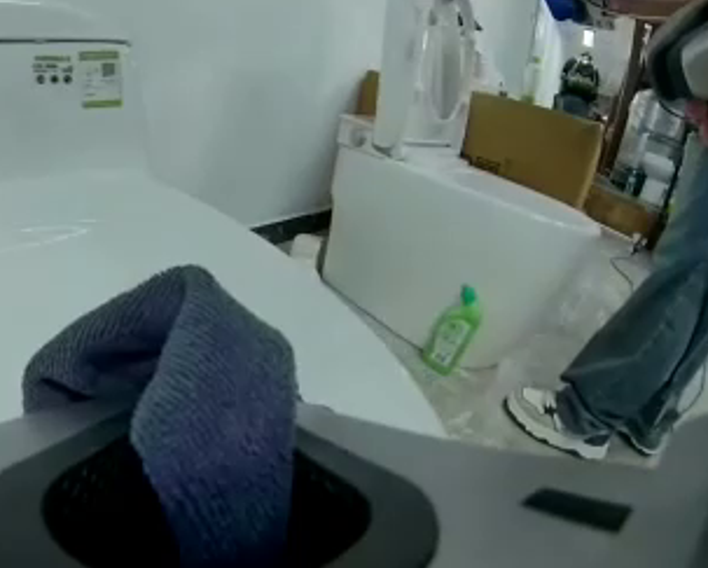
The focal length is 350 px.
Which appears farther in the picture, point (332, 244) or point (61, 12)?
point (332, 244)

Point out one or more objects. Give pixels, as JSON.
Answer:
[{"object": "cloth", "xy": [204, 393]}]

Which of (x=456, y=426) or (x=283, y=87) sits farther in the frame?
(x=283, y=87)

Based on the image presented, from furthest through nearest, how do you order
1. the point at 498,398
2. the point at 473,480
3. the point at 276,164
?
the point at 276,164
the point at 498,398
the point at 473,480

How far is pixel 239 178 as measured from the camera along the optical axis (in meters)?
0.961

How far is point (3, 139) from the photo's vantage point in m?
0.225

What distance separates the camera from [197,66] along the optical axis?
2.197 feet

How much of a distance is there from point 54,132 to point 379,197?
775mm

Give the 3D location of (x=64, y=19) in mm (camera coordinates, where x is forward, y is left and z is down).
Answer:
(232, 297, -301)

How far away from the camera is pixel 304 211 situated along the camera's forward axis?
4.326 ft

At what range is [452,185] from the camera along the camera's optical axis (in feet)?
2.727

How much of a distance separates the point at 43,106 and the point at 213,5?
1.926ft

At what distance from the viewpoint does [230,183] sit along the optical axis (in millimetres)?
937

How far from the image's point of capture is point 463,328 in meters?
0.866

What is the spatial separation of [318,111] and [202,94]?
48.8 centimetres

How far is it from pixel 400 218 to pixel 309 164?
0.459 metres

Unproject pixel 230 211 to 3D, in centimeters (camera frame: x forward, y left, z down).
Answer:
(99.0, 35.6, -21.4)

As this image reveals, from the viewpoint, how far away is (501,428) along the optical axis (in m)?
0.836
